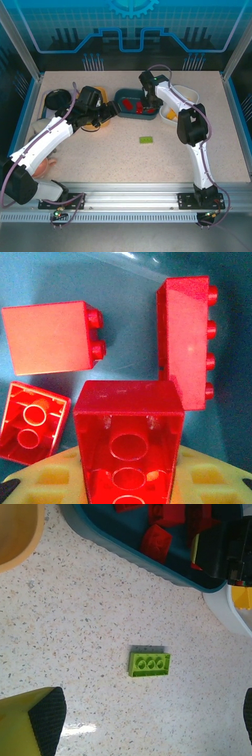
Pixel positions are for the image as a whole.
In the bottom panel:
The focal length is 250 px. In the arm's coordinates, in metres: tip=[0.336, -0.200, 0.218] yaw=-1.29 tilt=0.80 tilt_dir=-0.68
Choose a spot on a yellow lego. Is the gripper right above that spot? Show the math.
Yellow lego: pixel (245, 597)
Spot straight below the gripper: (28, 636)
Error right in the image ≈ 0.349 m
Error up in the image ≈ 0.041 m
Image right, in the arm's axes = (cos(yaw), sin(yaw)) = (cos(-1.29), sin(-1.29)) = (0.277, -0.961)
Image up, in the arm's axes = (-sin(yaw), cos(yaw)) = (0.961, 0.277)
Move = error right × image right + error up × image up = 0.349 × (0.277, -0.961) + 0.041 × (0.961, 0.277) = (0.136, -0.324) m
Goal = tip + move = (0.336, -0.200) + (0.136, -0.324) = (0.472, -0.524) m
Distance to move = √(0.136² + (-0.324)²) = 0.351 m
Lined up (within 0.02 m)? 0.351 ≥ 0.02, so no
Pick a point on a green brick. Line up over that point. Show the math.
Green brick: pixel (149, 664)
Spot straight below the gripper: (28, 636)
Error right in the image ≈ 0.151 m
Error up in the image ≈ -0.053 m
Image right, in the arm's axes = (cos(yaw), sin(yaw)) = (cos(-1.29), sin(-1.29)) = (0.277, -0.961)
Image up, in the arm's axes = (-sin(yaw), cos(yaw)) = (0.961, 0.277)
Move = error right × image right + error up × image up = 0.151 × (0.277, -0.961) + (-0.053) × (0.961, 0.277) = (-0.009, -0.160) m
Goal = tip + move = (0.336, -0.200) + (-0.009, -0.160) = (0.327, -0.360) m
Distance to move = √((-0.009)² + (-0.160)²) = 0.160 m
Lined up to begin with (within 0.02 m)? 0.160 ≥ 0.02, so no
